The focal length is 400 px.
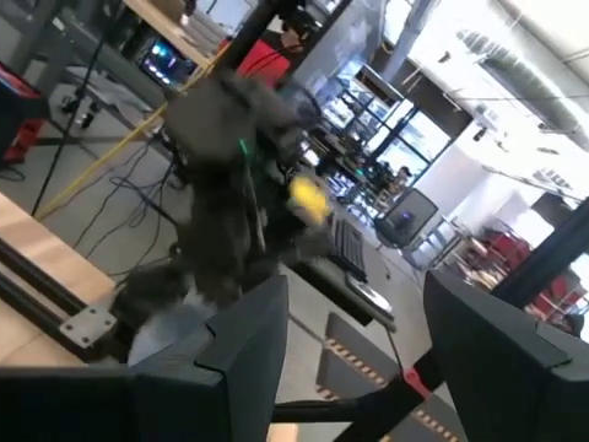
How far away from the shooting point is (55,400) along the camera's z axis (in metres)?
0.036

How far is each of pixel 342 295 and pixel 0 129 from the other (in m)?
1.757

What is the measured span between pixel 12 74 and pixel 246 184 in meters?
2.110

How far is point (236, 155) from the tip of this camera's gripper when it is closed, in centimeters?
22.2

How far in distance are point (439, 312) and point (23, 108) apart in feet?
7.105

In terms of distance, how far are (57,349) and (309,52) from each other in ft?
2.335

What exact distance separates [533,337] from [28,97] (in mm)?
2200

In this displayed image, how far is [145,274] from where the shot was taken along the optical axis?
2.190ft

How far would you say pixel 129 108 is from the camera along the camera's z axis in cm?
231.2

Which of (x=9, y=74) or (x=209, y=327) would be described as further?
(x=9, y=74)

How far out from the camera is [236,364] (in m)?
0.067

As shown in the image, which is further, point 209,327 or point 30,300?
point 30,300

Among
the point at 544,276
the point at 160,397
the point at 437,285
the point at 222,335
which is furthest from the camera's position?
the point at 544,276

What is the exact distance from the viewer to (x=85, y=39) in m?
2.153

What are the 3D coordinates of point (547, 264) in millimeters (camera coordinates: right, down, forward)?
(312, 53, 467)

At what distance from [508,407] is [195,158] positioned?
0.883ft

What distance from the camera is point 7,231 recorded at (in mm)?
713

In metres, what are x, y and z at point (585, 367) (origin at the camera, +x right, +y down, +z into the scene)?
(0.043, 0.022, 0.056)

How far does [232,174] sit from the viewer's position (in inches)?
12.49

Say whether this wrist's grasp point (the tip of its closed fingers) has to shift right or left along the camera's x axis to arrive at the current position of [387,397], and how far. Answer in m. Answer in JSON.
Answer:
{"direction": "right", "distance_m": 0.113}

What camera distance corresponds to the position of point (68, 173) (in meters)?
2.282

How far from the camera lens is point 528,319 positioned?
0.074 metres

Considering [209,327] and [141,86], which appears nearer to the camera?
[209,327]

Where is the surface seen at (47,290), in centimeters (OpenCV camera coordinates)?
(-39.4, 11.1, 65.4)

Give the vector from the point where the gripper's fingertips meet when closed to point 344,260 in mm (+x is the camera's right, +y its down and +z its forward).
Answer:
(120, 88, 969)

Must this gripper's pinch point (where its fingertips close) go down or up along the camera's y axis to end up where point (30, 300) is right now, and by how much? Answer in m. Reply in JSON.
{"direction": "down", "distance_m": 0.100}

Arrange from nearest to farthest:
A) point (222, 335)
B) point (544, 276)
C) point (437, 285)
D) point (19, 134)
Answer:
point (222, 335) → point (437, 285) → point (544, 276) → point (19, 134)
